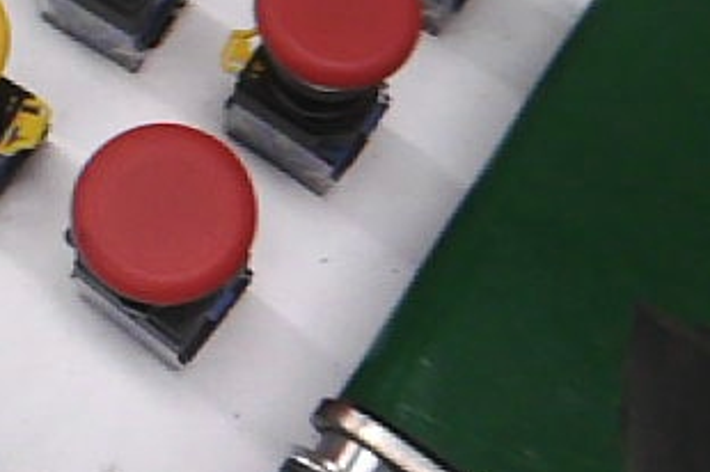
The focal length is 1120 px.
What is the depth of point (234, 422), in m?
0.29
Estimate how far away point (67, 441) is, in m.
0.28
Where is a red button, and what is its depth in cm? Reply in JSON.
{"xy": [161, 195], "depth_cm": 23.0}
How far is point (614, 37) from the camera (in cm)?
26.3
